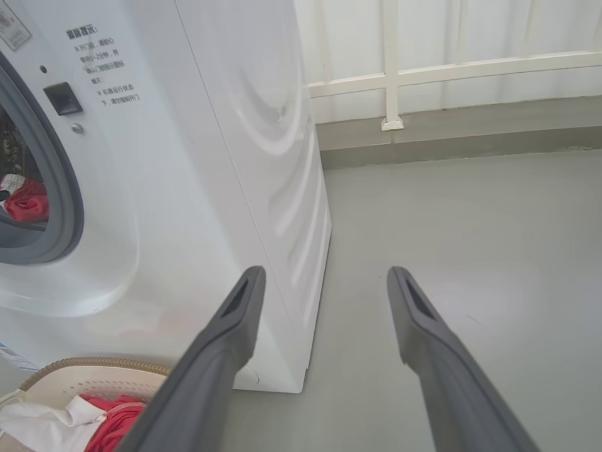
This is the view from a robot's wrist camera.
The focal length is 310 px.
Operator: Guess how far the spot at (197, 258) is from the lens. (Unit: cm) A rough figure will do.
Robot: The spot at (197, 258) sits about 31 cm away.
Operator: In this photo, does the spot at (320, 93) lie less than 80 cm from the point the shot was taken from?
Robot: No.
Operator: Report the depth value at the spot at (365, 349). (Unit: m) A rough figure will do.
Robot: Looks like 0.55 m.
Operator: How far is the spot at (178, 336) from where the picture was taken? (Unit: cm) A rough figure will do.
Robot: The depth is 41 cm.
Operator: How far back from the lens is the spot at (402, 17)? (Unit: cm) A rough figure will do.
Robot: The camera is 106 cm from the spot at (402, 17).
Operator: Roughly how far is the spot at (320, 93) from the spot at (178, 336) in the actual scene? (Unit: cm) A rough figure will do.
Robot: I'd say 103 cm.
